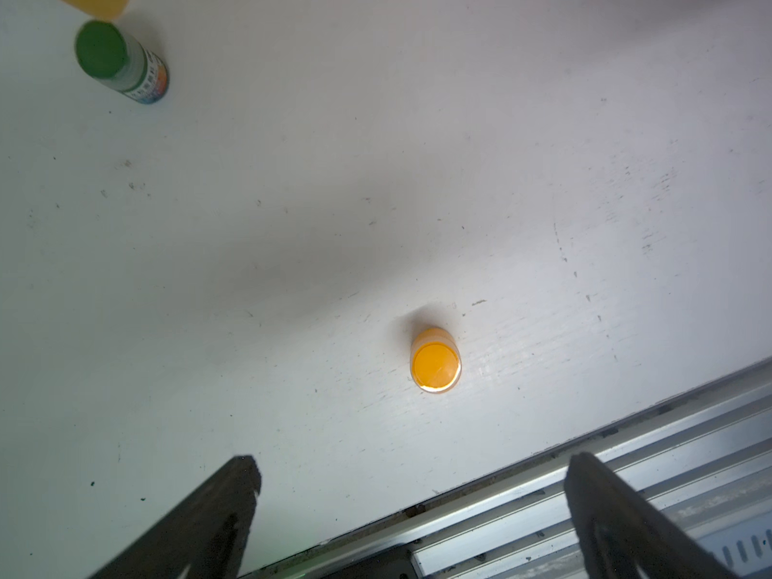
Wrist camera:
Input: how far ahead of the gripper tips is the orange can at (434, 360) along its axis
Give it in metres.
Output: 0.100 m
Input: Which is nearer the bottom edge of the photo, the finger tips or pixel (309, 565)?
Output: pixel (309, 565)
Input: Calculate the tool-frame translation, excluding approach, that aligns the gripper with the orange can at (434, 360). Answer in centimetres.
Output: 1.3 cm right, then 4.3 cm down
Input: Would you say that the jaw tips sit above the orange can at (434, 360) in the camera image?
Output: no
